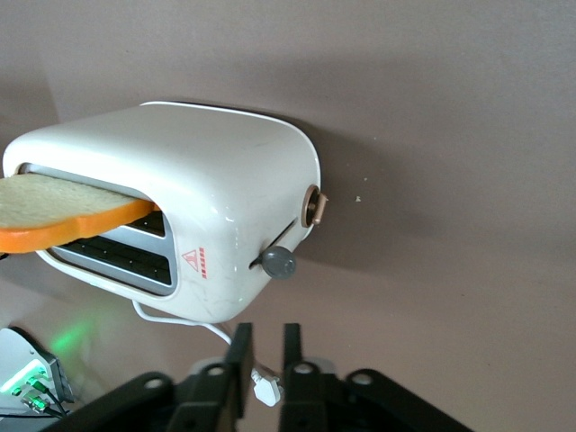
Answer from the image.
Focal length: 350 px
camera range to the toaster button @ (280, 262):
0.226m
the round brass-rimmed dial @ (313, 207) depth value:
0.313m
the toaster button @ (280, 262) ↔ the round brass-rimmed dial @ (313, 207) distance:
0.099m
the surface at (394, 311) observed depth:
0.376m
